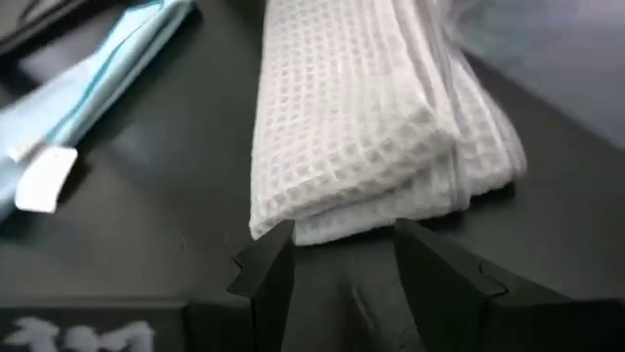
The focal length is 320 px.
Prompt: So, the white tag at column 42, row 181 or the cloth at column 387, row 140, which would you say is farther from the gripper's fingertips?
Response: white tag

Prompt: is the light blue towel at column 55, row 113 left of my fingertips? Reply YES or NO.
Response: YES.

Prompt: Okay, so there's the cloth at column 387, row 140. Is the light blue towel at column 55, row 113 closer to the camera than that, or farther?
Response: farther

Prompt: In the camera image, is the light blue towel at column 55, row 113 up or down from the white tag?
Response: up

